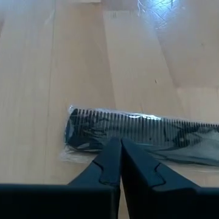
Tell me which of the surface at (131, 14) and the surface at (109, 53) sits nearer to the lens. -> the surface at (109, 53)
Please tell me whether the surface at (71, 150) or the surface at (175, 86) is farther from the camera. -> the surface at (175, 86)
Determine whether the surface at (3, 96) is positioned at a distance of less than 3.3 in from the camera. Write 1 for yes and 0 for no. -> 0
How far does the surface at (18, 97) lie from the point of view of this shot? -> 5 in
